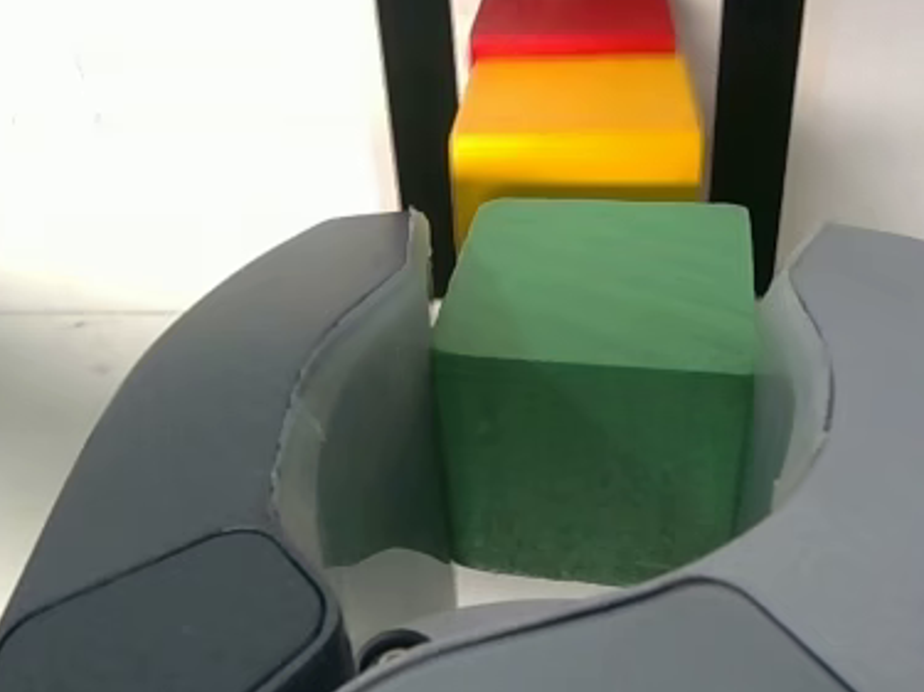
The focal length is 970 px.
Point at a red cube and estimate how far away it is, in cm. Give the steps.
Location: (570, 16)
Edge pixels: (474, 26), (671, 13)
Apparent span = √((671 − 474)² + (26 − 13)²) = 197 px
Real span ≈ 4.0 cm
Depth = focal length × real span ÷ apparent span = 970 × 4.0 ÷ 197 = 19.7 cm
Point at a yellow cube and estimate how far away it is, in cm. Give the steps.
Location: (575, 136)
Edge pixels: (449, 154), (700, 136)
Apparent span = √((700 − 449)² + (154 − 136)²) = 252 px
Real span ≈ 4.1 cm
Depth = focal length × real span ÷ apparent span = 970 × 4.1 ÷ 252 = 15.8 cm
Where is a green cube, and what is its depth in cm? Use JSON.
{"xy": [595, 385], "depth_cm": 11.3}
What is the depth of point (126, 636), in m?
0.068
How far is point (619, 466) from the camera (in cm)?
11.8
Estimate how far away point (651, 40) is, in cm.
18.4
